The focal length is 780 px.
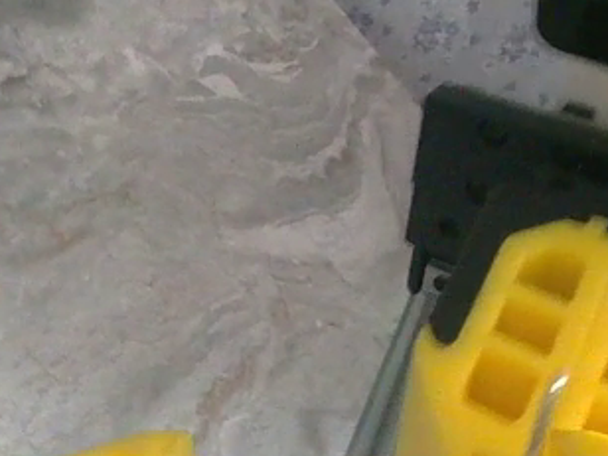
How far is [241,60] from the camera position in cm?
55.6

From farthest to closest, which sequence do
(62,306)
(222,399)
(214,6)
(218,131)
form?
(214,6) → (218,131) → (222,399) → (62,306)

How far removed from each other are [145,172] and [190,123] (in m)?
0.060

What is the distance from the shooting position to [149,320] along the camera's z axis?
0.394 metres

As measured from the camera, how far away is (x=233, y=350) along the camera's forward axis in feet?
1.394

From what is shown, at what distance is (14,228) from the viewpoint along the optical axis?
1.187 feet

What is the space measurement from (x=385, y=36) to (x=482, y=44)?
0.094 m

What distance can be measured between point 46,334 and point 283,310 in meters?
0.156

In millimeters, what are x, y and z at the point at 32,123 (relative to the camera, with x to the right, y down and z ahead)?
(-137, -53, 396)

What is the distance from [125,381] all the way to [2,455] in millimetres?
67

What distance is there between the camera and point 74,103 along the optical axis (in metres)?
0.422

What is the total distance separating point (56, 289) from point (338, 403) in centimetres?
18.5

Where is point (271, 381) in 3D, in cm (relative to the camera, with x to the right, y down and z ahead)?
(-1.7, 8.4, 43.4)

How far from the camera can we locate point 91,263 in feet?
1.261

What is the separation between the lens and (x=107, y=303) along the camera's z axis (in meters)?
0.381

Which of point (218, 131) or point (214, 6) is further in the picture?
point (214, 6)

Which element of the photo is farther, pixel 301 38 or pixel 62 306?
pixel 301 38

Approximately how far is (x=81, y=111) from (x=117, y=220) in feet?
0.214

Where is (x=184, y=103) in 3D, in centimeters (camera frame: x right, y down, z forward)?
(-7.5, -7.9, 48.8)

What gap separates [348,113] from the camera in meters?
0.631

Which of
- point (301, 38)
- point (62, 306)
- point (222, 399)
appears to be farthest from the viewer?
point (301, 38)

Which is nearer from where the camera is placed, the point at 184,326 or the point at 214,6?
the point at 184,326

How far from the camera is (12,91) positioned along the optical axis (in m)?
0.396
